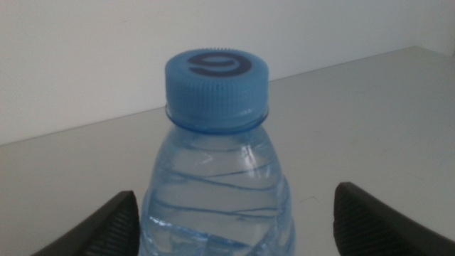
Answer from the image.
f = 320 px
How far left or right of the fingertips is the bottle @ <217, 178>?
1.3 cm to the left

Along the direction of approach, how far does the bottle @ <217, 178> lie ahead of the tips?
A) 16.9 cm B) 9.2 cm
A) 16.9 cm

